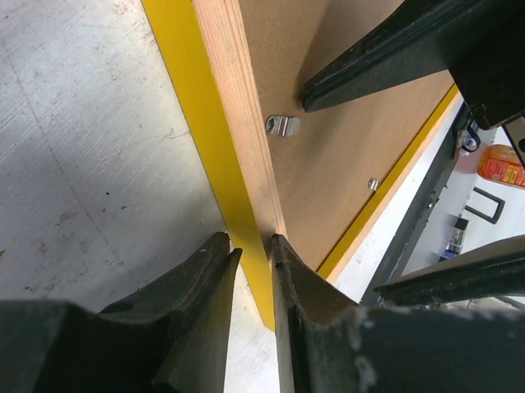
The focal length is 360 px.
The Euclidean distance from the gripper fingertips to the small metal clip seen at (282,125) is 4.9cm.
